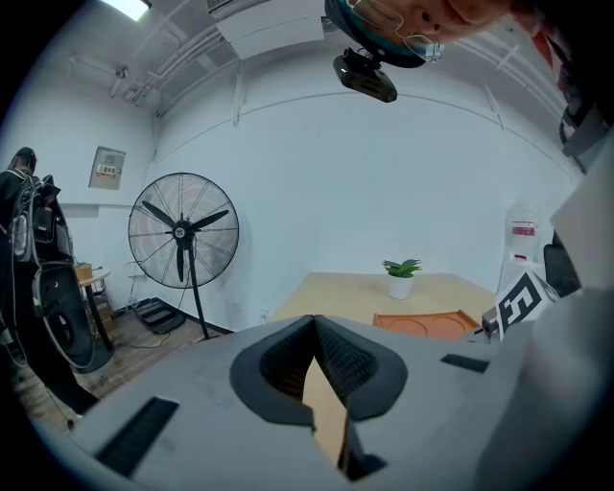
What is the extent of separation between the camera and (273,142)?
92.3cm

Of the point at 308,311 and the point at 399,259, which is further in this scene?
the point at 399,259

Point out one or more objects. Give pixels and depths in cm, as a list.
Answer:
- standing fan (182, 230): 69.5 cm

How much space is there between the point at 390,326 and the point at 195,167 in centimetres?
180.0

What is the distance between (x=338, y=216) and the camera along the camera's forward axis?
882 millimetres

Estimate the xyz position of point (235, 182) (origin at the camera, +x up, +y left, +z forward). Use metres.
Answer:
(0.488, 0.583, 1.013)

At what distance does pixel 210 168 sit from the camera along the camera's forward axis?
105.7cm

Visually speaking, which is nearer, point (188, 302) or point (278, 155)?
point (278, 155)

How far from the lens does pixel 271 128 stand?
0.915m

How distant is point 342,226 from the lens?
0.882 m

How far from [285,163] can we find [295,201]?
29.0cm

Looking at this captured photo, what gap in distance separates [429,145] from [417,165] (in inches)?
8.10

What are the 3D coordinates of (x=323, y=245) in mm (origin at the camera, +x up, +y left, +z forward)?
(-1, -88, 916)

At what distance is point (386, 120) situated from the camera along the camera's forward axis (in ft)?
2.453

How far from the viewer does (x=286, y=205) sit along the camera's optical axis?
94.4cm

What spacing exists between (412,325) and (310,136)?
3.717ft

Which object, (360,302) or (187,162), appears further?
(187,162)

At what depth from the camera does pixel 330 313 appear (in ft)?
1.449
